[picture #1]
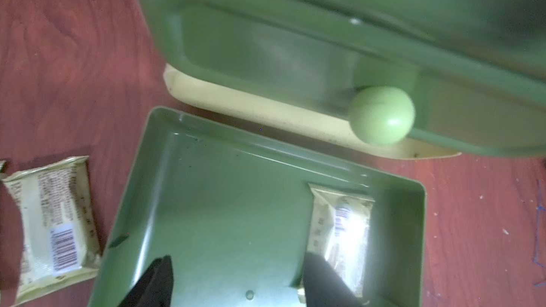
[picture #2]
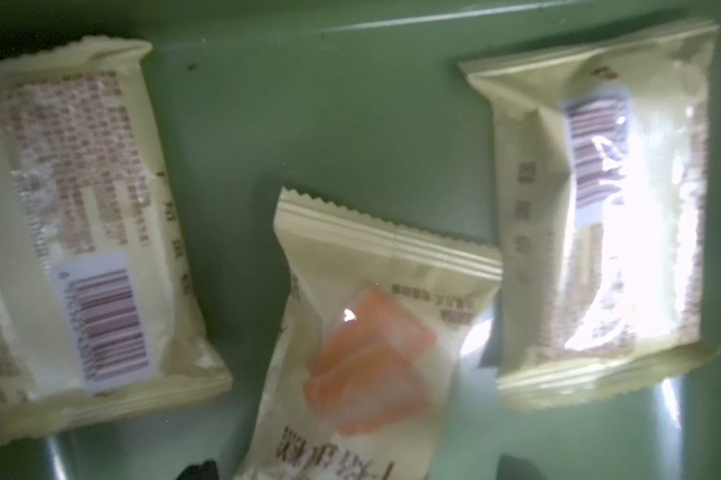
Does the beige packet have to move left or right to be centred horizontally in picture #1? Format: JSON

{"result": "right"}

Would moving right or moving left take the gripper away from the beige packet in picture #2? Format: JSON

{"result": "right"}

